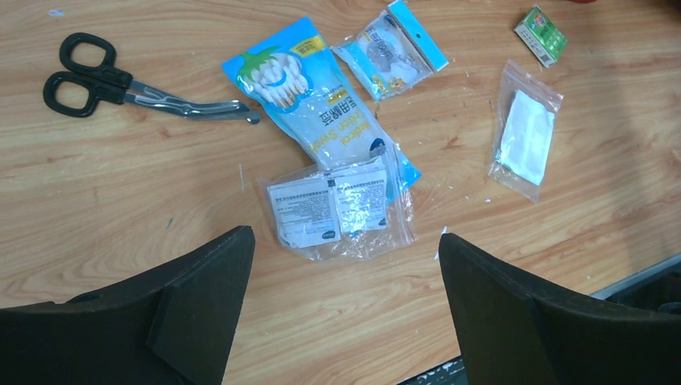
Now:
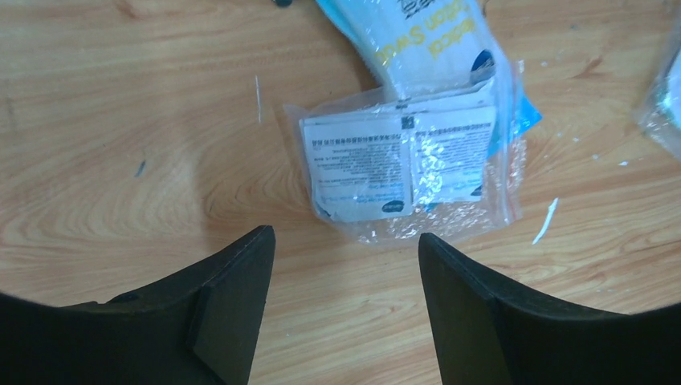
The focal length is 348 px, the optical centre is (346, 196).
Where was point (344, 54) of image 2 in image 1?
[292, 147]
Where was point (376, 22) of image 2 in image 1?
[308, 129]
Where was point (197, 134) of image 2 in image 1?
[205, 200]
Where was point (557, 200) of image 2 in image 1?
[446, 227]
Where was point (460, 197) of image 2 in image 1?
[371, 226]
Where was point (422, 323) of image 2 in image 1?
[363, 321]
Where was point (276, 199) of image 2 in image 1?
[255, 238]
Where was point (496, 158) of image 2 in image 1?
[393, 201]
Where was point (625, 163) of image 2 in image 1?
[489, 200]
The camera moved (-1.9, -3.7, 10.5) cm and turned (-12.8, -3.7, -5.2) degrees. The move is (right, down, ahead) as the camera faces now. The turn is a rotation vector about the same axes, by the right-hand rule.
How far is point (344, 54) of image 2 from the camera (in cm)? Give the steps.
In image 1: (292, 147)
Lens distortion: small
Corrected for the turn = (292, 147) rotated by (12.8, 3.7, 5.2) degrees = (321, 60)
Disparity in x = 321 − 344 = -23 px
Pixels from centre = 321 − 346 = -25 px
Depth = (focal length × move right − pixels from centre × move ahead) / disparity = (348 × (-1.9) − (-25) × 10.5) / (-23) = (-661.2 − (-262.5)) / (-23) = -398.7 / (-23) = 17.3 cm
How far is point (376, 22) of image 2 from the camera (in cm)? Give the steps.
In image 1: (308, 129)
Lens distortion: small
Corrected for the turn = (308, 129) rotated by (12.8, 3.7, 5.2) degrees = (339, 41)
Disparity in x = 339 − 376 = -37 px
Pixels from centre = 339 − 346 = -7 px
Depth = (focal length × move right − pixels from centre × move ahead) / disparity = (348 × (-1.9) − (-7) × 10.5) / (-37) = (-661.2 − (-73.5)) / (-37) = -587.7 / (-37) = 15.9 cm
